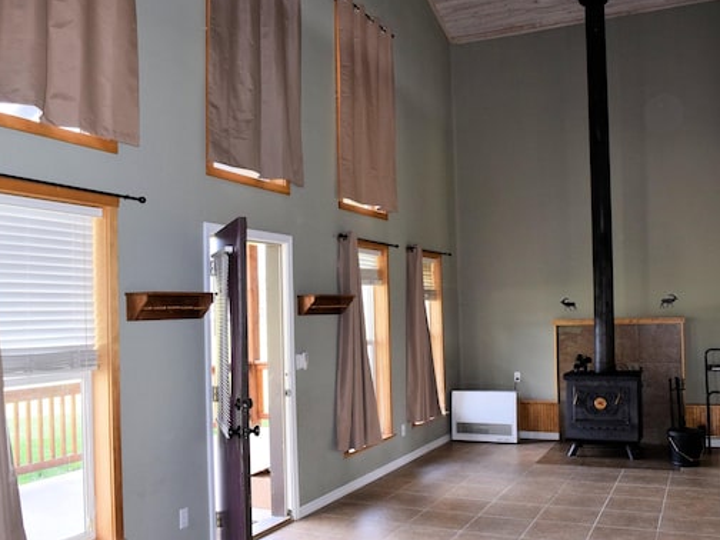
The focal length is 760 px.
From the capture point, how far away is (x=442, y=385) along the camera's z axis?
8929 millimetres

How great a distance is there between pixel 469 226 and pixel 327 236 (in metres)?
3.60

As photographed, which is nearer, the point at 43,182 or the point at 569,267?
the point at 43,182

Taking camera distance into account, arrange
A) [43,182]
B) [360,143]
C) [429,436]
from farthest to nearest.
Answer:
1. [429,436]
2. [360,143]
3. [43,182]

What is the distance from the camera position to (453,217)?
9615 millimetres

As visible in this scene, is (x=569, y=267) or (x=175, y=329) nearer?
(x=175, y=329)

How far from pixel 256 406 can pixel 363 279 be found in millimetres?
2787

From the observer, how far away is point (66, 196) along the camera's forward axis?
386cm

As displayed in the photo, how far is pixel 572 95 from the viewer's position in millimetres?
9213

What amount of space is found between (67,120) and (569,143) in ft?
22.3

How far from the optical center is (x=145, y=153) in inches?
175

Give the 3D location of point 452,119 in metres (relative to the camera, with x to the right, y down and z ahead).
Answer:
(1.17, -1.92, 9.72)

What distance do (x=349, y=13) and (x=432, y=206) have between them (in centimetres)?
274

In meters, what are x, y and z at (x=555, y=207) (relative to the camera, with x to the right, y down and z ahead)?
(2.36, -0.75, 9.25)

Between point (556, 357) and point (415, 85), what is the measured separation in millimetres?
3611

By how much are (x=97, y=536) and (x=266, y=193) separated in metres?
2.63

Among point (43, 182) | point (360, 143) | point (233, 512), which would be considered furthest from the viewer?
point (360, 143)

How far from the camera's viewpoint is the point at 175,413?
4.57 m

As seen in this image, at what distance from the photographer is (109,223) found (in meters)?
4.14

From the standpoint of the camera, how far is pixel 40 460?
3771 millimetres

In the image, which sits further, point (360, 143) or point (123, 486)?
point (360, 143)

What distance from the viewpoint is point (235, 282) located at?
4350mm

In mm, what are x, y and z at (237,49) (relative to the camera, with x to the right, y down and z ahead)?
(-839, -1516, 5230)
